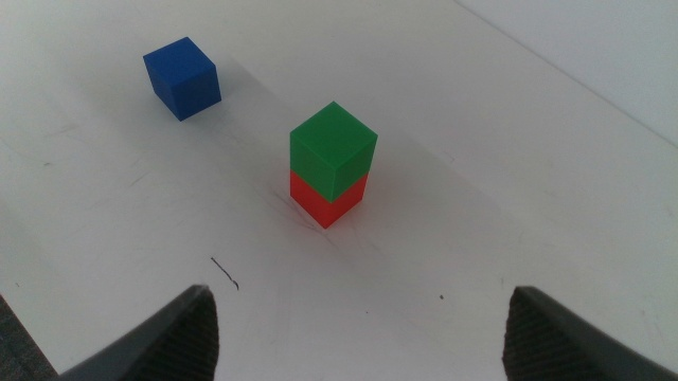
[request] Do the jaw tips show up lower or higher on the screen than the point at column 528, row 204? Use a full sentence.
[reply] In the image, the jaw tips appear lower than the point at column 528, row 204.
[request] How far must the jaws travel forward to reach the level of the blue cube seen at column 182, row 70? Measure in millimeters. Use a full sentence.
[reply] The approach-axis offset between the TCP and the blue cube seen at column 182, row 70 is 370 millimeters.
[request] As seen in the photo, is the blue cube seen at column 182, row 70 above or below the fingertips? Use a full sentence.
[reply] The blue cube seen at column 182, row 70 appears above the fingertips in the photo.
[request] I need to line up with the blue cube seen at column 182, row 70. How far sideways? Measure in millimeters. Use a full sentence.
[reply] Seen from the wrist camera, the blue cube seen at column 182, row 70 is offset from the fingertips by 158 millimeters left.
